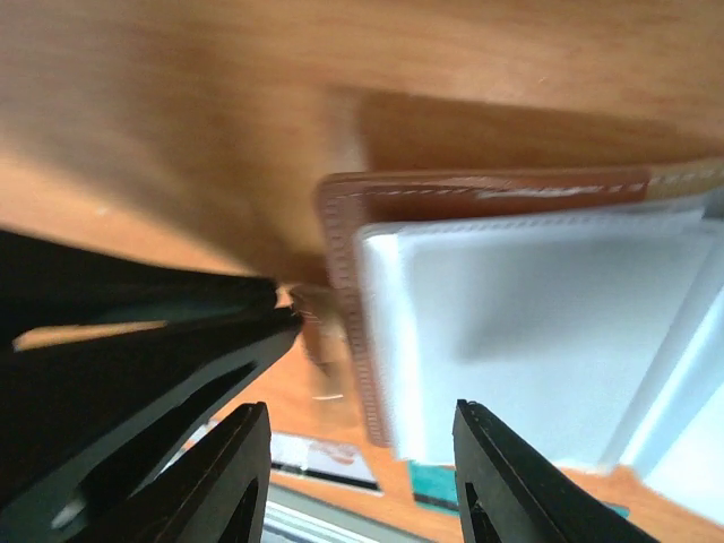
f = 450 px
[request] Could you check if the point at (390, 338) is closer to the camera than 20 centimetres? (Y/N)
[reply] Y
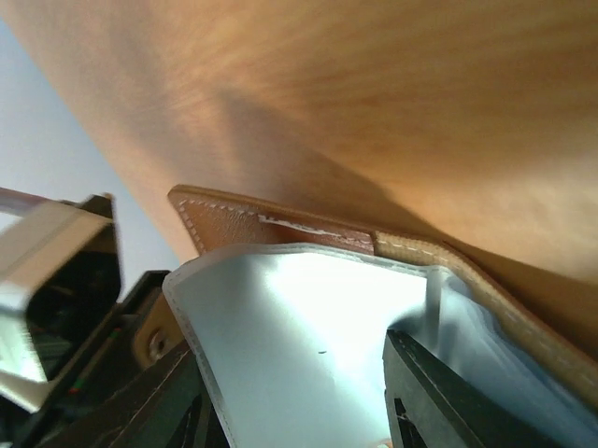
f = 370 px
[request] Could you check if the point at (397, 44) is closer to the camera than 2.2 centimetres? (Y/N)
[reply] N
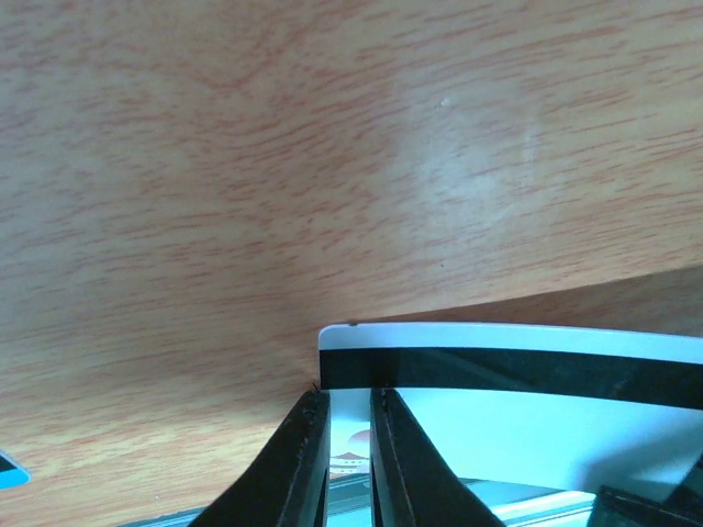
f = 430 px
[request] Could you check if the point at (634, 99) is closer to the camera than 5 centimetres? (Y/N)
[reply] N
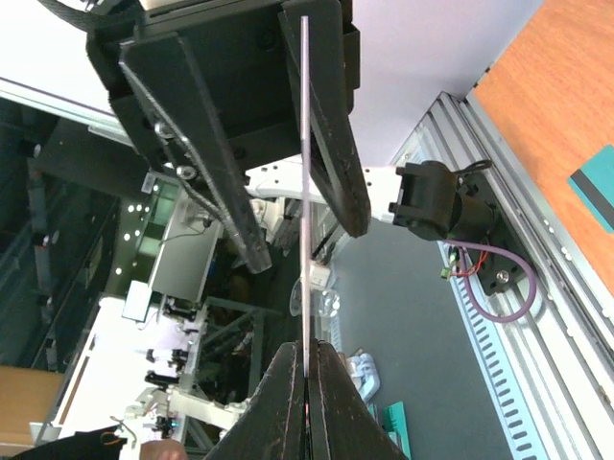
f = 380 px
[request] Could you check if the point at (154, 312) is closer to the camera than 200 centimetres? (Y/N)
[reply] N
